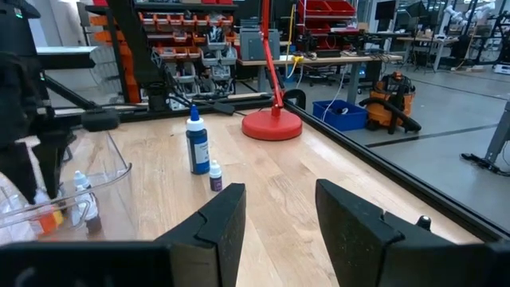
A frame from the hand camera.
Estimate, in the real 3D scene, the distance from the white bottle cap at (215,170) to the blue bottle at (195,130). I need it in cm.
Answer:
About 7.6 centimeters
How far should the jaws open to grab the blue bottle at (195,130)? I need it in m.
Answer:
About 0.032 meters
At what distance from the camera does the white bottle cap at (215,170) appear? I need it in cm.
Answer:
About 40.4 centimeters
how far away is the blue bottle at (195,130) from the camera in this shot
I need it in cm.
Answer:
About 42.4 centimeters
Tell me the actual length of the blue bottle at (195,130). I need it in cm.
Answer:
About 12.1 centimeters
